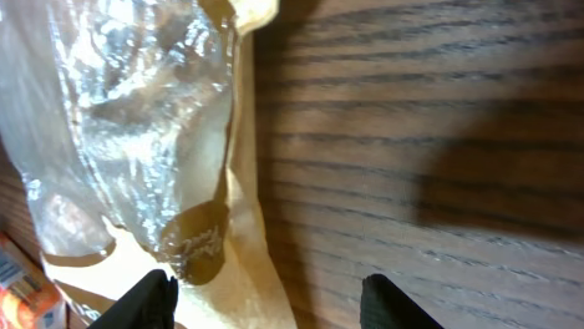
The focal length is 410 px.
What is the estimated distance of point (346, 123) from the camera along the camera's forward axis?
10.8 cm

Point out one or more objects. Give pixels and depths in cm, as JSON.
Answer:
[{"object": "bag", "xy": [132, 85], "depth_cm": 8.9}, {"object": "orange box", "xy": [8, 289], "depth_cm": 22.2}]

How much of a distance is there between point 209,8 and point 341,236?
0.074 meters

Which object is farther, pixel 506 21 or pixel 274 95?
pixel 274 95

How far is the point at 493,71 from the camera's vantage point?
0.086m

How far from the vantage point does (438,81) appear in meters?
0.092

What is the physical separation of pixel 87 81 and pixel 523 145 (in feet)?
0.331

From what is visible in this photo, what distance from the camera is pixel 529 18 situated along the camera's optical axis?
3.14 inches

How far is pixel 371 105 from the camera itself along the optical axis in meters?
0.102

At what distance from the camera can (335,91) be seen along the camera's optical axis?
0.106 m

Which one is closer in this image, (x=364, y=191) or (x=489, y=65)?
(x=489, y=65)

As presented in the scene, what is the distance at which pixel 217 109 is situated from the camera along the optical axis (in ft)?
0.299

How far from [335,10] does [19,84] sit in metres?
0.094

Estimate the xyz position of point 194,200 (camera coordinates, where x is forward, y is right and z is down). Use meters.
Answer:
(0.096, -0.023, 0.008)

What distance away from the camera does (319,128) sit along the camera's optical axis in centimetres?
11.2

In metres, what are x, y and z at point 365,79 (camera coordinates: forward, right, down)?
(0.101, 0.018, -0.021)

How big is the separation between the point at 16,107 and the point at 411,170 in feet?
0.386

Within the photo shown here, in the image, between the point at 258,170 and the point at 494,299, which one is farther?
the point at 258,170
